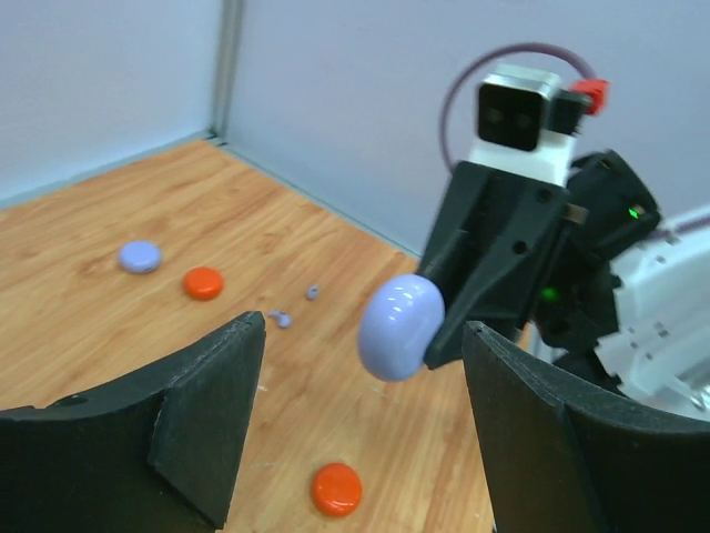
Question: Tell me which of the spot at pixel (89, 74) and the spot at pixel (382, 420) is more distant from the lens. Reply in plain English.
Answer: The spot at pixel (89, 74) is deeper.

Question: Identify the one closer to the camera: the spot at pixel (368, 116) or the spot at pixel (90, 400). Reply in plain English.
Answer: The nearer one is the spot at pixel (90, 400).

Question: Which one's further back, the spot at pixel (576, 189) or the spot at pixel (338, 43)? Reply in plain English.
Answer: I'd go with the spot at pixel (338, 43).

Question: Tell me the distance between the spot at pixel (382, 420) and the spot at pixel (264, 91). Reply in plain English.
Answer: It comes to 0.653 m.

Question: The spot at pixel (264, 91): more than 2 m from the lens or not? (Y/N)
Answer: N

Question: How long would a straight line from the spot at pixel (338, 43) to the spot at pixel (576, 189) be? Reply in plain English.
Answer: 0.577 m or so.

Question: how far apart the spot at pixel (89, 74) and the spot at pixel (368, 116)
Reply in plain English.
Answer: approx 0.433 m

